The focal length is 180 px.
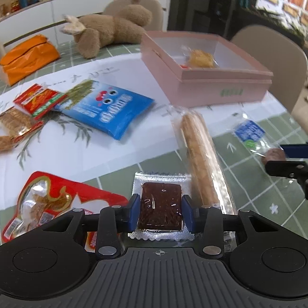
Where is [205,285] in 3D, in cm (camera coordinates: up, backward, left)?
(-4.1, -4.3, -1.6)

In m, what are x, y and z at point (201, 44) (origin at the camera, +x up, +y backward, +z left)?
(0.271, -0.367, -0.115)

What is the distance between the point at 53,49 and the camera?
1.129ft

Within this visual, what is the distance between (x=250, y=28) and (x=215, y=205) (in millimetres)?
847

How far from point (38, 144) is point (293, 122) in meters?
0.454

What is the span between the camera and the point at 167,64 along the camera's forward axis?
0.244m

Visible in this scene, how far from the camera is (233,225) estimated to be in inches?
3.32

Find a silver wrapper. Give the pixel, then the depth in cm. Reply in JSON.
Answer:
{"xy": [161, 205], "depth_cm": 14.0}

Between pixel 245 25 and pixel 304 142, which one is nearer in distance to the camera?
pixel 304 142

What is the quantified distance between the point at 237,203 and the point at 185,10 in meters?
3.225

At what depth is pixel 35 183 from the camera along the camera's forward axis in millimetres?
166

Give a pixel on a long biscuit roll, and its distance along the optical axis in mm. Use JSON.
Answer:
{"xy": [198, 156], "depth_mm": 172}

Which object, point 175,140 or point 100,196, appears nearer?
point 100,196

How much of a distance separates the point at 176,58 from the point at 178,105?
0.196m

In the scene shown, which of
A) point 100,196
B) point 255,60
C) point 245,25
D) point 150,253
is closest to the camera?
point 150,253

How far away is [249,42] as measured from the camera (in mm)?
595

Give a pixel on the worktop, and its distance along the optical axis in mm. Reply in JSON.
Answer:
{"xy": [116, 152], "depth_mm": 208}

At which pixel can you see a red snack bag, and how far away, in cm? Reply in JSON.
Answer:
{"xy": [48, 201], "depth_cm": 14.7}

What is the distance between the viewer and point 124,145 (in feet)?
0.703

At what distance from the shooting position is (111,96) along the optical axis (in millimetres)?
247

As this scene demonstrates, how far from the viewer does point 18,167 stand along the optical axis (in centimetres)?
18.3
